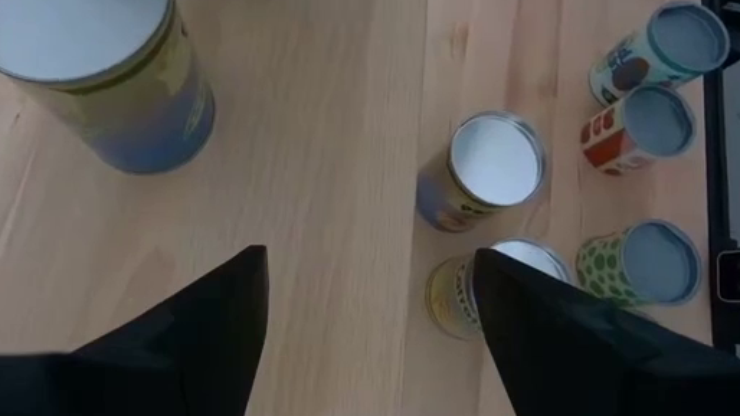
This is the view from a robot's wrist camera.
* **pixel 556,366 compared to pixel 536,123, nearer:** Pixel 556,366
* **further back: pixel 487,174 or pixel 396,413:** Pixel 487,174
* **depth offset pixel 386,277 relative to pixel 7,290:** -3.8 inches
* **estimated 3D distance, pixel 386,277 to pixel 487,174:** 4.7 inches
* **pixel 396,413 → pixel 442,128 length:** 10.4 inches
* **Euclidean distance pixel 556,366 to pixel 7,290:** 15.6 inches
